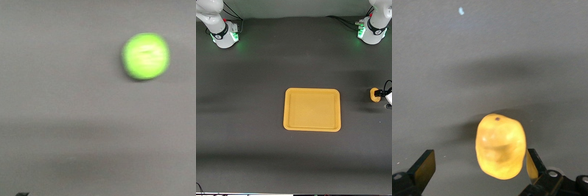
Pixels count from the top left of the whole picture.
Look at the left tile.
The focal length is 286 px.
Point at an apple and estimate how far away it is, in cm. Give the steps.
Pixel: (146, 56)
Endpoints: (122, 56), (169, 56)
Span in pixels = 169 - 122 = 47 px
Physical span ~ 7.3 cm
Distance = focal length * physical span / span in pixels = 286 * 7.3 / 47 = 44.4 cm
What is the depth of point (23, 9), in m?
0.464
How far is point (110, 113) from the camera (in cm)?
49.5
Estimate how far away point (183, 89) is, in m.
0.489
